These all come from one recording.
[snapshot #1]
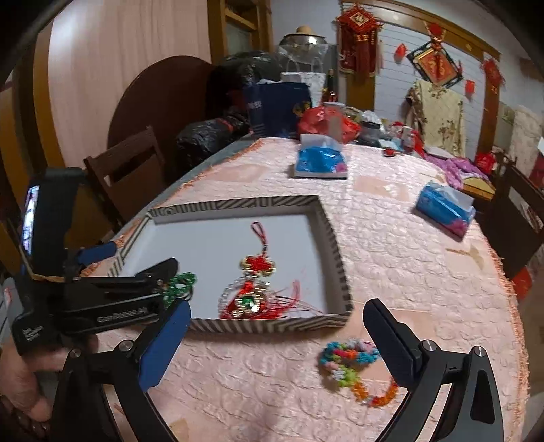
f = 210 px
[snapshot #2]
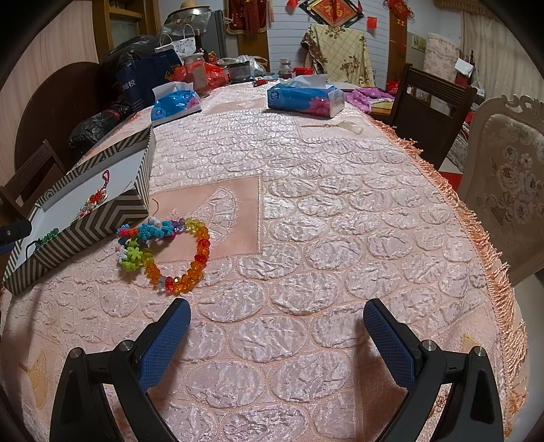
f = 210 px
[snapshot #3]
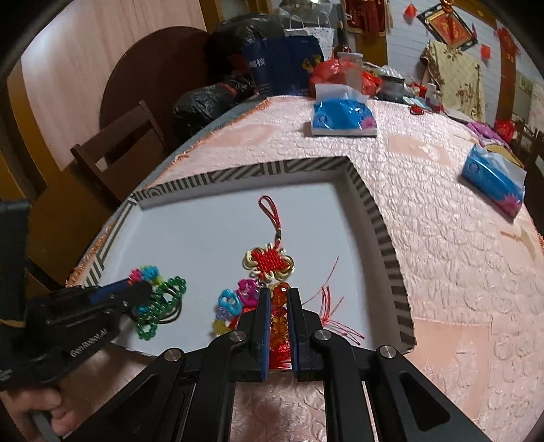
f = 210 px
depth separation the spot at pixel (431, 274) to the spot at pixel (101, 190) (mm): 371
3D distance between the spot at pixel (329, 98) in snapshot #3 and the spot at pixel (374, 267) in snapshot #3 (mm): 351
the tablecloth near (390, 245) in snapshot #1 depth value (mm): 304
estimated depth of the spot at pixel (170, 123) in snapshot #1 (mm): 948
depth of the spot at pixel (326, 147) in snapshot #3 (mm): 333
